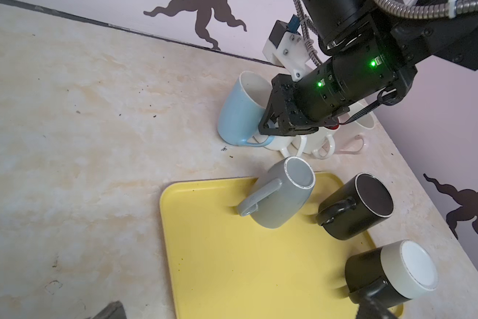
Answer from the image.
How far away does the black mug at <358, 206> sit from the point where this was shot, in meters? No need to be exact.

0.39m.

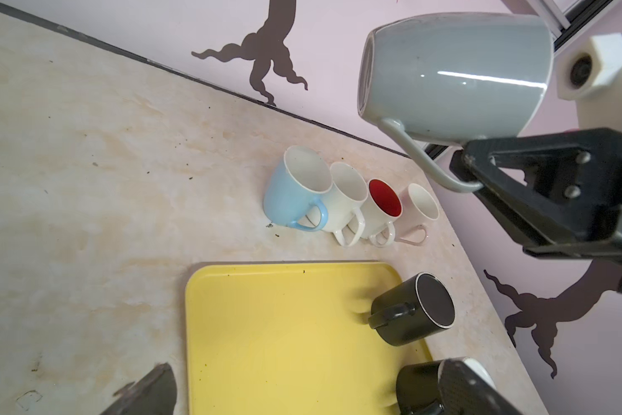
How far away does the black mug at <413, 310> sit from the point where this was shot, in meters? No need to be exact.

0.39m.

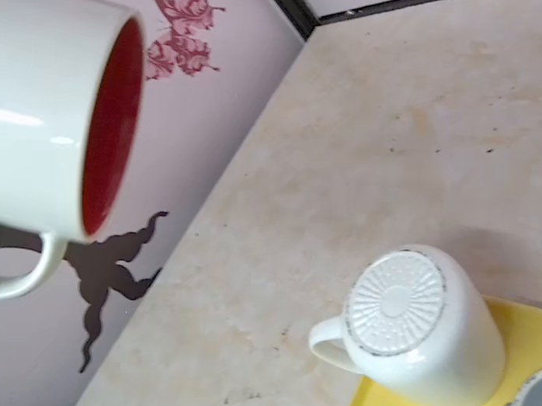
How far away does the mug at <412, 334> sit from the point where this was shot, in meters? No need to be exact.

0.33m.

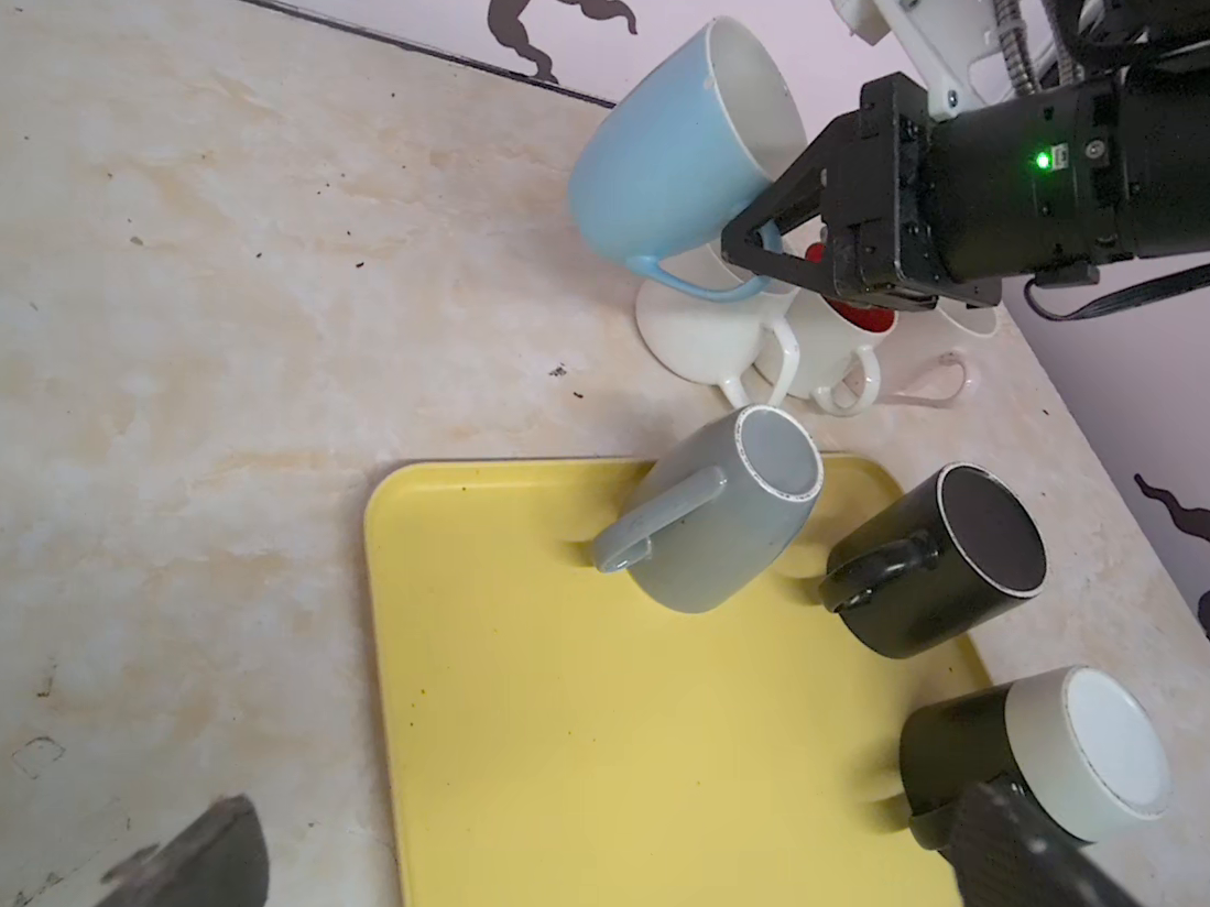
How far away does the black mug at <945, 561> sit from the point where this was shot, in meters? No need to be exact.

0.40m.

